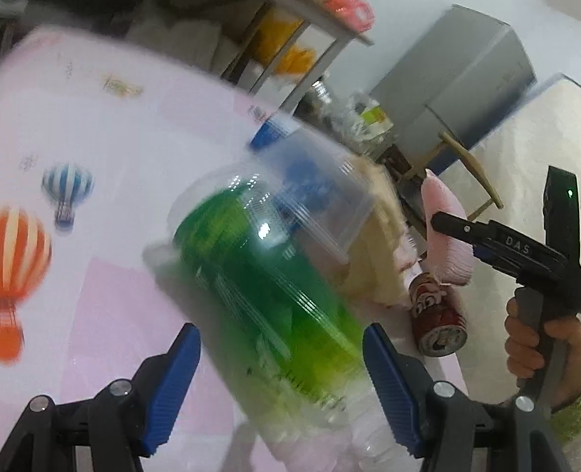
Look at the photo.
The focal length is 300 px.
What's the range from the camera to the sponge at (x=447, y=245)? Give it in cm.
About 23.9 centimetres.

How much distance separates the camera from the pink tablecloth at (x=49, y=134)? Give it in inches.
About 7.2 inches.

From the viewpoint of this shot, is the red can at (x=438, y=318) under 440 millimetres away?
Yes.

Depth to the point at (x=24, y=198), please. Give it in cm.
About 13.9 centimetres.

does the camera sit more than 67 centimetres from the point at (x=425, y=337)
No.

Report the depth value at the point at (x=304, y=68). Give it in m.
About 1.546 metres.

